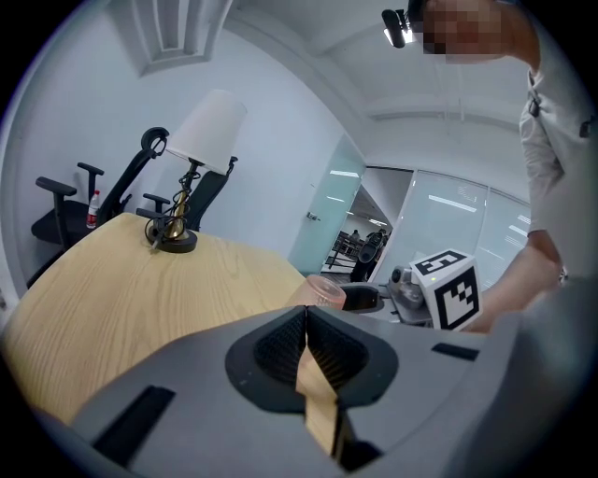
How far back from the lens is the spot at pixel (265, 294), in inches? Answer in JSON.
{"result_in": 11.7}
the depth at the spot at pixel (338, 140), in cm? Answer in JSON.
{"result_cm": 179.3}
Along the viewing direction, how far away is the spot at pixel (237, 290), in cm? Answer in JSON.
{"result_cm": 26.5}
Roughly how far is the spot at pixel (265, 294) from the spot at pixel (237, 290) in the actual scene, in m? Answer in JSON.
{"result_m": 0.063}
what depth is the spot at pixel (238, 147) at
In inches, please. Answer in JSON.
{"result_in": 45.5}
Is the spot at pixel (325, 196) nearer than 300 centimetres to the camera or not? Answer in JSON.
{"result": true}
